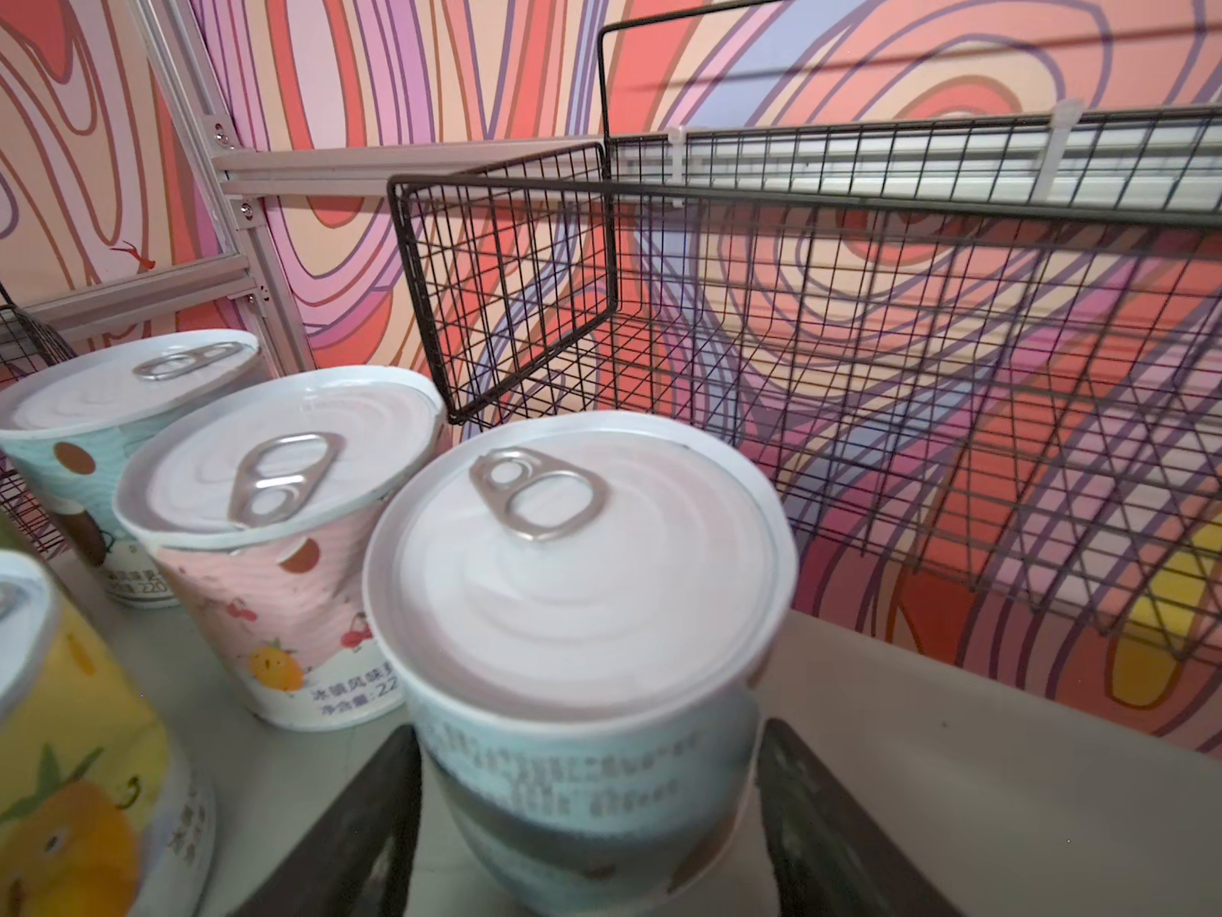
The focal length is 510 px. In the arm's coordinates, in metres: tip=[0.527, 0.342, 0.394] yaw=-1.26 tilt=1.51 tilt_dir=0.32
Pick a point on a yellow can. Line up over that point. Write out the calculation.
Yellow can: at (43, 797)
Where the gripper would land: (575, 750)
Offset right in the image ≈ -0.081 m
Offset up in the image ≈ -0.012 m
Image right, in the arm's axes = (cos(yaw), sin(yaw)) = (cos(-1.26), sin(-1.26)) = (0.306, -0.952)
Image up, in the arm's axes = (-sin(yaw), cos(yaw)) = (0.952, 0.306)
Move = offset right × image right + offset up × image up = -0.081 × (0.306, -0.952) + (-0.012) × (0.952, 0.306) = (-0.036, 0.073) m
Target = tip + move = (0.527, 0.342) + (-0.036, 0.073) = (0.491, 0.415) m
Length of the move = √((-0.036)² + 0.073²) = 0.081 m
Lined up already (within 0.02 m)? 0.081 ≥ 0.02, so no
